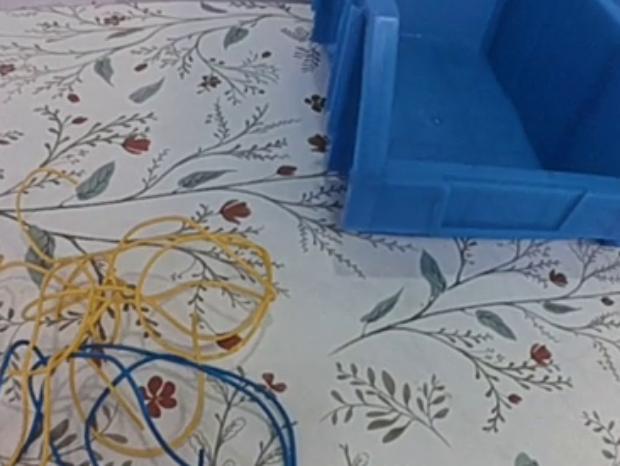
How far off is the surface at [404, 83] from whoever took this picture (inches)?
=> 15 in.
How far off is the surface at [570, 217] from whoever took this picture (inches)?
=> 10 in.
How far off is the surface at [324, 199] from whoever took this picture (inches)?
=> 12 in.
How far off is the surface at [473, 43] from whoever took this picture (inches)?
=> 17 in.
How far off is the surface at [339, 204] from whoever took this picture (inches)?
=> 12 in.
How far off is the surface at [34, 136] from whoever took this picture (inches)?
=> 12 in.
